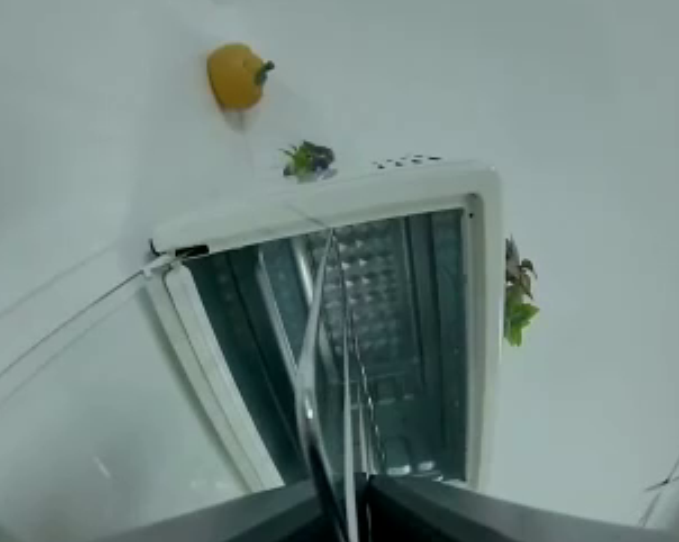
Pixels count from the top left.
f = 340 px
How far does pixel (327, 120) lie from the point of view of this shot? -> 57.8 cm.
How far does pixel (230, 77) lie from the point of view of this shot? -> 45.2 cm.
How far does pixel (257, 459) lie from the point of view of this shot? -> 31.0 cm.
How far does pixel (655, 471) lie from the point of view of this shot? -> 94.8 cm.
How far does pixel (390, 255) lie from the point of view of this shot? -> 50.1 cm.
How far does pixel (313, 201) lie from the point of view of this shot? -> 22.4 cm.
